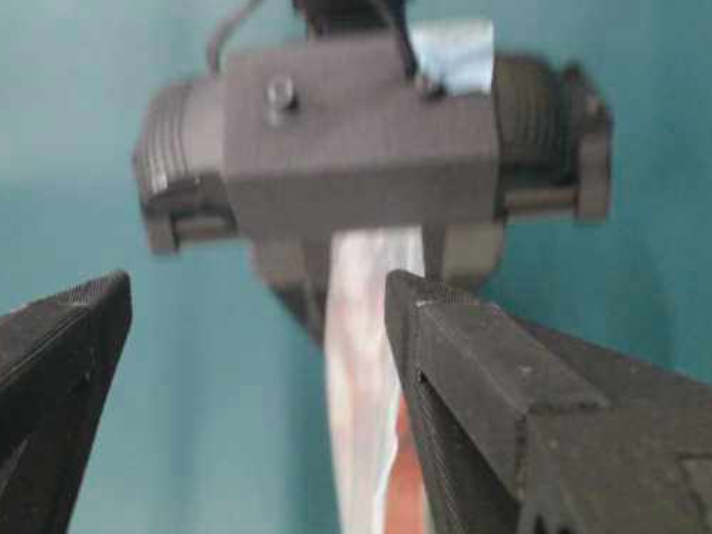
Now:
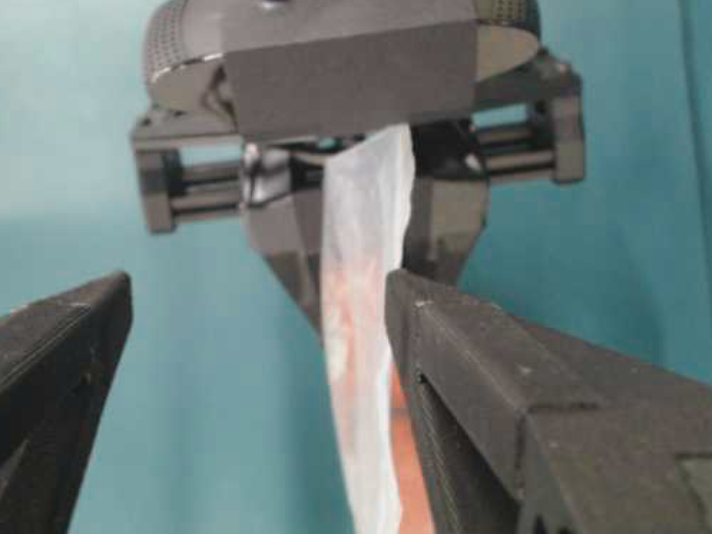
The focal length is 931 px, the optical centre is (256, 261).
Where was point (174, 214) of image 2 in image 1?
[176, 237]
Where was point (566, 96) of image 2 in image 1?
[595, 138]
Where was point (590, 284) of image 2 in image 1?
[605, 285]
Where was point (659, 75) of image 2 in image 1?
[702, 66]
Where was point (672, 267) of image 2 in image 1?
[692, 273]
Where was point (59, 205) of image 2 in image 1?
[62, 167]
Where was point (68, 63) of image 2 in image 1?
[72, 14]
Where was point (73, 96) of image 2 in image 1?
[78, 51]
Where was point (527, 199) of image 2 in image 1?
hidden
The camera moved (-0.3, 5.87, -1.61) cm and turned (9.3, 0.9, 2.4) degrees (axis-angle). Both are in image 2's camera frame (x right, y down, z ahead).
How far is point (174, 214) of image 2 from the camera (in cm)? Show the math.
In image 1: (176, 237)
Lens distortion: small
Corrected for the turn = (176, 237) rotated by (-9.3, -0.9, -2.4) degrees = (163, 393)
Disparity in y = 393 - 214 = 179 px
Pixels from centre = 393 - 261 = 132 px
Depth = (focal length * move down - pixels from centre * move ahead) / disparity = (931 * 5.87 - 132 * (-1.61)) / 179 = (5464.97 - (-212.52)) / 179 = 5677.49 / 179 = 31.7 cm
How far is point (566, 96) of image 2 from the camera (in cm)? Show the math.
In image 1: (595, 138)
Lens distortion: small
Corrected for the turn = (595, 138) rotated by (-9.3, -0.9, -2.4) degrees = (573, 276)
Disparity in y = 276 - 96 = 180 px
Pixels from centre = 276 - 261 = 15 px
Depth = (focal length * move down - pixels from centre * move ahead) / disparity = (931 * 5.87 - 15 * (-1.61)) / 180 = (5464.97 - (-24.15)) / 180 = 5489.12 / 180 = 30.5 cm
